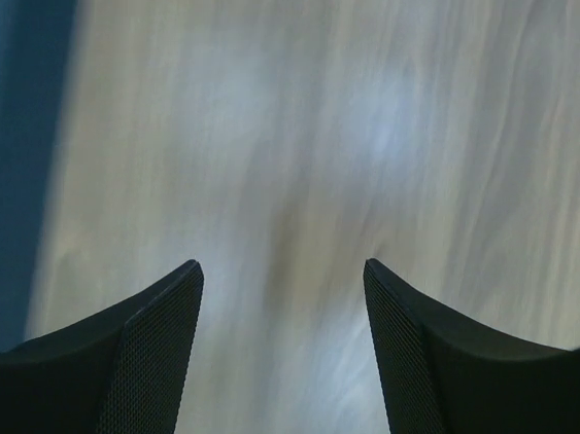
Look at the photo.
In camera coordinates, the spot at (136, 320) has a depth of 93 millimeters.
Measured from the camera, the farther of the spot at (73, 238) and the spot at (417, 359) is the spot at (73, 238).
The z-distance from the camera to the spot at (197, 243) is 229 millimeters.
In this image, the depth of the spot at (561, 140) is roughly 213 millimeters.
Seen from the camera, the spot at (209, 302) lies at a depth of 230 millimeters.
